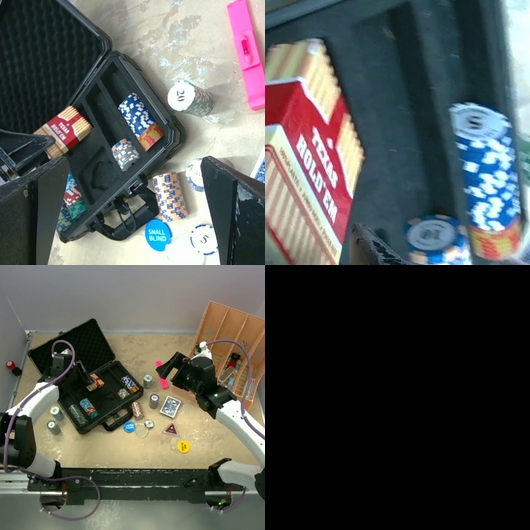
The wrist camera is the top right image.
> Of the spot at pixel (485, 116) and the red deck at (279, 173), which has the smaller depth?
The red deck at (279, 173).
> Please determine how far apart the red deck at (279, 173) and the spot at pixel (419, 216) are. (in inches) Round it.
About 7 inches.
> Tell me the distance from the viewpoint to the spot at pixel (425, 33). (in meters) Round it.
About 0.23 meters.
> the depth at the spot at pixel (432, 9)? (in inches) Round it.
About 10 inches.
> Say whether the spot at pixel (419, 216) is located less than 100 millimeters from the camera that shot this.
No.
